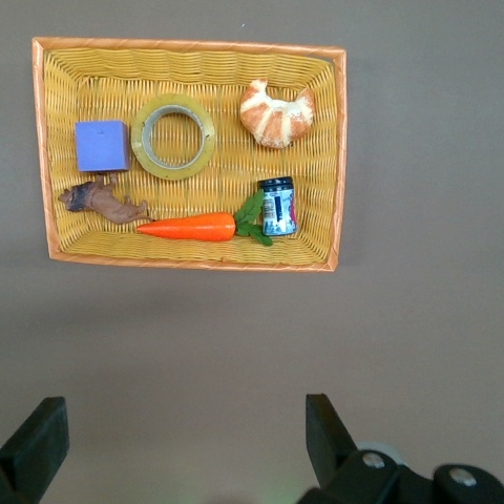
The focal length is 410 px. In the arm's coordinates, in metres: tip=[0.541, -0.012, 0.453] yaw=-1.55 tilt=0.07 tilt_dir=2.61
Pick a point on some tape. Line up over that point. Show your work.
Tape: pixel (166, 104)
Going straight down, the gripper lands at: (214, 242)
Gap right in the image ≈ -0.060 m
Gap up in the image ≈ 0.187 m
Image right, in the arm's axes = (cos(yaw), sin(yaw)) = (cos(-1.55), sin(-1.55)) = (0.021, -1.000)
Image up, in the arm's axes = (-sin(yaw), cos(yaw)) = (1.000, 0.021)
Move = gap right * image right + gap up * image up = -0.060 * (0.021, -1.000) + 0.187 * (1.000, 0.021) = (0.186, 0.064) m
New position = tip + move = (0.541, -0.012) + (0.186, 0.064) = (0.727, 0.052) m
Length of the move = sqrt(0.186^2 + 0.064^2) = 0.197 m
Lined up already (within 0.02 m)? 0.197 >= 0.02, so no
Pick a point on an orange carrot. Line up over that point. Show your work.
Orange carrot: pixel (215, 226)
Going straight down, the gripper lands at: (214, 242)
Gap right in the image ≈ 0.002 m
Gap up in the image ≈ 0.025 m
Image right, in the arm's axes = (cos(yaw), sin(yaw)) = (cos(-1.55), sin(-1.55)) = (0.021, -1.000)
Image up, in the arm's axes = (-sin(yaw), cos(yaw)) = (1.000, 0.021)
Move = gap right * image right + gap up * image up = 0.002 * (0.021, -1.000) + 0.025 * (1.000, 0.021) = (0.025, -0.001) m
New position = tip + move = (0.541, -0.012) + (0.025, -0.001) = (0.566, -0.013) m
Length of the move = sqrt(0.025^2 + (-0.001)^2) = 0.025 m
Lined up already (within 0.02 m)? 0.025 >= 0.02, so no
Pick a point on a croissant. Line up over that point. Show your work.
Croissant: pixel (276, 123)
Going straight down, the gripper lands at: (214, 242)
Gap right in the image ≈ 0.083 m
Gap up in the image ≈ 0.161 m
Image right, in the arm's axes = (cos(yaw), sin(yaw)) = (cos(-1.55), sin(-1.55)) = (0.021, -1.000)
Image up, in the arm's axes = (-sin(yaw), cos(yaw)) = (1.000, 0.021)
Move = gap right * image right + gap up * image up = 0.083 * (0.021, -1.000) + 0.161 * (1.000, 0.021) = (0.163, -0.080) m
New position = tip + move = (0.541, -0.012) + (0.163, -0.080) = (0.704, -0.092) m
Length of the move = sqrt(0.163^2 + (-0.080)^2) = 0.182 m
Lined up already (within 0.02 m)? 0.182 >= 0.02, so no
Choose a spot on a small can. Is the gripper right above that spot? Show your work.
Small can: pixel (278, 209)
Going straight down, the gripper lands at: (214, 242)
Gap right in the image ≈ 0.088 m
Gap up in the image ≈ 0.048 m
Image right, in the arm's axes = (cos(yaw), sin(yaw)) = (cos(-1.55), sin(-1.55)) = (0.021, -1.000)
Image up, in the arm's axes = (-sin(yaw), cos(yaw)) = (1.000, 0.021)
Move = gap right * image right + gap up * image up = 0.088 * (0.021, -1.000) + 0.048 * (1.000, 0.021) = (0.050, -0.087) m
New position = tip + move = (0.541, -0.012) + (0.050, -0.087) = (0.591, -0.099) m
Length of the move = sqrt(0.050^2 + (-0.087)^2) = 0.100 m
Lined up (within 0.02 m)? 0.100 >= 0.02, so no
